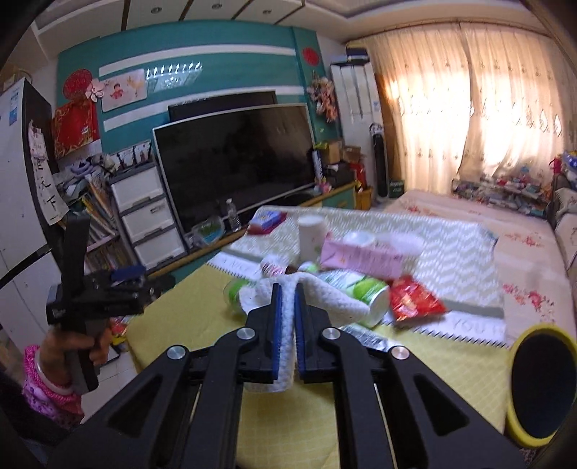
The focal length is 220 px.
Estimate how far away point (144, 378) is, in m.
0.05
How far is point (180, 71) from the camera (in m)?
1.33
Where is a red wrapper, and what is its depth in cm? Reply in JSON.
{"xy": [411, 300], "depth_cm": 26.2}
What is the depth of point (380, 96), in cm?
216.9
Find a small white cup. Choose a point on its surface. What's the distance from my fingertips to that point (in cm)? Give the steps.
Where the fingertips would meet: pixel (288, 297), depth ≈ 12.9 cm
Small white cup: pixel (313, 230), depth ≈ 38.9 cm
Ahead = object depth − fingertip depth = 38.9 − 12.9 = 26.0 cm
Right of the fingertips ≈ 4.7 cm
Down from the fingertips ≈ -4.7 cm
Straight-line distance = √(ahead² + right² + down²) = √(26.0² + 4.7² + (-4.7)²) = 26.8 cm
